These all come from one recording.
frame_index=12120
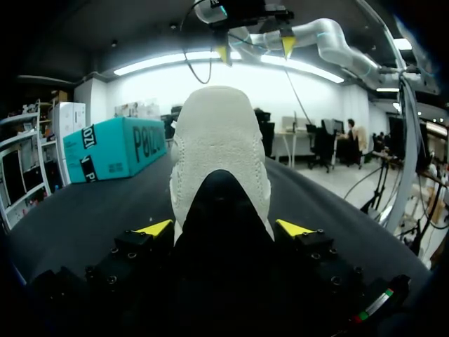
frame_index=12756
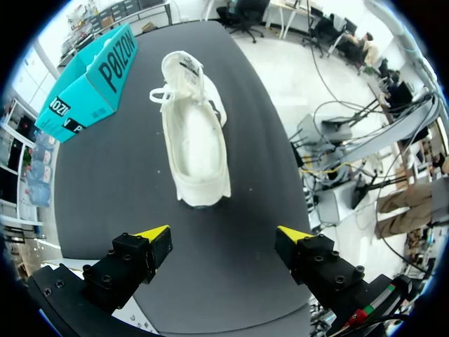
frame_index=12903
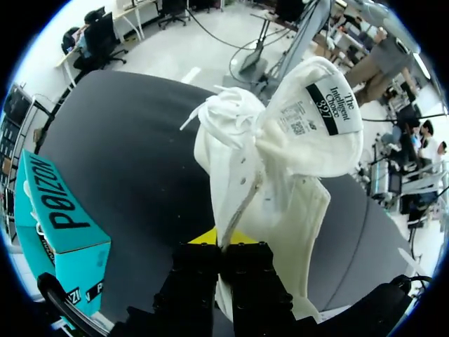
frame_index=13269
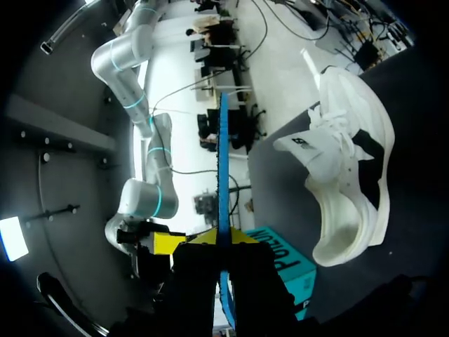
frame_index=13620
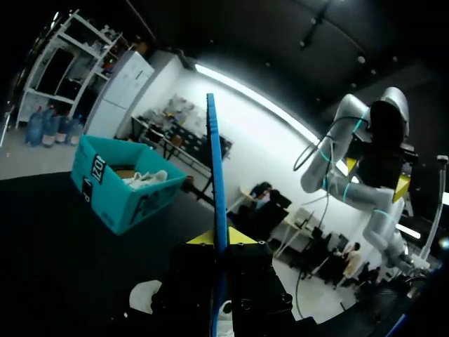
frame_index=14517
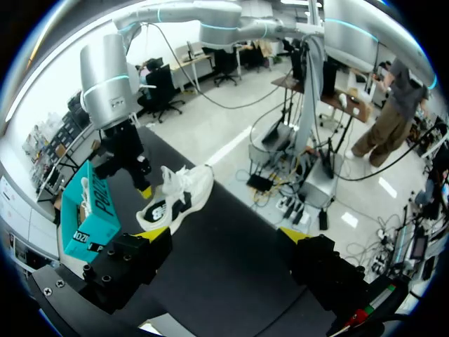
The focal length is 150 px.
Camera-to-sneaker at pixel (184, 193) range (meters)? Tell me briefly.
Looks like 0.41 m.
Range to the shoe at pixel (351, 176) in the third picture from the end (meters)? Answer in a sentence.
The depth is 0.11 m.
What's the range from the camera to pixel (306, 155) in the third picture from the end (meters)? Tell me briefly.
0.12 m or so.
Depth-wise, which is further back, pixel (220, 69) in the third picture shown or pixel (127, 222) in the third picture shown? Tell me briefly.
pixel (220, 69) in the third picture shown
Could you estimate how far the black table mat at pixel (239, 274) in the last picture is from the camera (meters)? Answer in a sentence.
The depth is 0.32 m.
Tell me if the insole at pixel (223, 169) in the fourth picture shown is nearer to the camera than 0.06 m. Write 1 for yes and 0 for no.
0
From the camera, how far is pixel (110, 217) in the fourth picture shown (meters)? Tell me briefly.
2.33 m from the camera.
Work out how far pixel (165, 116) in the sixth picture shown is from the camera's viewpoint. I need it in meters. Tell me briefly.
Maybe 2.45 m.
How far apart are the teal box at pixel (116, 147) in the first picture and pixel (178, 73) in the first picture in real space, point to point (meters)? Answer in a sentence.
That's roughly 3.30 m.
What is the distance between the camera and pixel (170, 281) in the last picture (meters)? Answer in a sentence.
It's about 0.32 m away.
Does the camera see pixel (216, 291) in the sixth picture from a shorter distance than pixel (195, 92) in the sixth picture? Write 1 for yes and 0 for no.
1
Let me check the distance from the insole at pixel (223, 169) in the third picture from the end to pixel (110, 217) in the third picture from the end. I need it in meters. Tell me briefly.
~3.41 m
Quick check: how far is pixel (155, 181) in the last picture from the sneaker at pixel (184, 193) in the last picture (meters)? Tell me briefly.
Best guess: 0.23 m.
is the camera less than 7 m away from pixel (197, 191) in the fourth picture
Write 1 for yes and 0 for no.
1
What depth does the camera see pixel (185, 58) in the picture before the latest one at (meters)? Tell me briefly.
2.73 m from the camera.
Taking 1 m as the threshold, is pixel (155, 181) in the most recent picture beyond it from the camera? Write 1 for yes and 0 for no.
0
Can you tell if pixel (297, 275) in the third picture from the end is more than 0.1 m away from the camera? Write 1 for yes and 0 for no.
1
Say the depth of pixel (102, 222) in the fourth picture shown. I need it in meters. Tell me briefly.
Approximately 2.05 m.
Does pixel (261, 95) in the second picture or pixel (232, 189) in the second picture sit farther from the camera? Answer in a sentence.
Pixel (261, 95) in the second picture is further.
